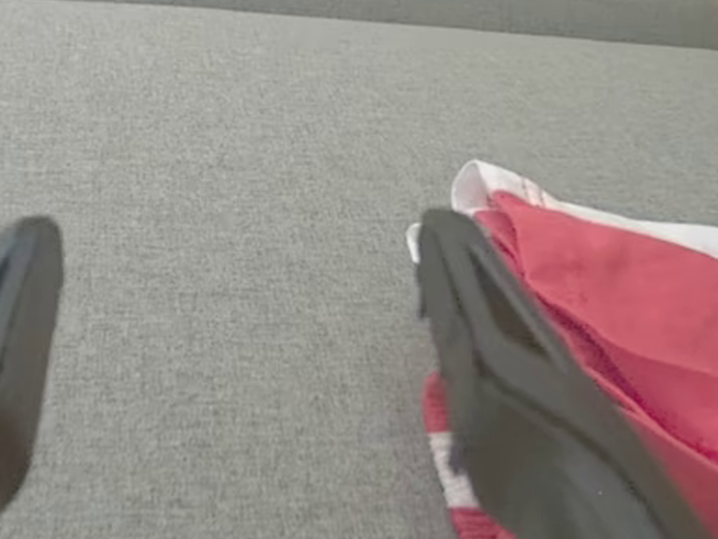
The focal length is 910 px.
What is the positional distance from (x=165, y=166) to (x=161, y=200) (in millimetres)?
18

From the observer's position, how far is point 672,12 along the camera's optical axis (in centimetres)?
68.1

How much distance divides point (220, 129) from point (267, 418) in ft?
0.432

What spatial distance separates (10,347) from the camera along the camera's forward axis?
0.083m

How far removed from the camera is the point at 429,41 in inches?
17.48

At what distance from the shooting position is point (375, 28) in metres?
0.447

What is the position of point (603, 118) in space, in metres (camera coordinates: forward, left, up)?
(0.398, -0.102, 0.065)

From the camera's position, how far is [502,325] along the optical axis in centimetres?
9.1

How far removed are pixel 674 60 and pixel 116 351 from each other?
1.145 ft

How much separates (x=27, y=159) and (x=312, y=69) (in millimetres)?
140

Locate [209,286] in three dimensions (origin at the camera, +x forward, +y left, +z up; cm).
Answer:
(26.9, 4.4, -0.5)

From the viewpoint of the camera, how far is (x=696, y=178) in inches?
14.51

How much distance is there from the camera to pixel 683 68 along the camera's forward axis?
0.469 metres

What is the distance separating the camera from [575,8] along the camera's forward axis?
64.8 cm

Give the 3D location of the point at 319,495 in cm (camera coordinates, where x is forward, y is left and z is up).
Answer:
(22.8, 1.0, -5.4)

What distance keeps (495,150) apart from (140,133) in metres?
0.135

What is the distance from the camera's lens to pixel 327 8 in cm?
59.2
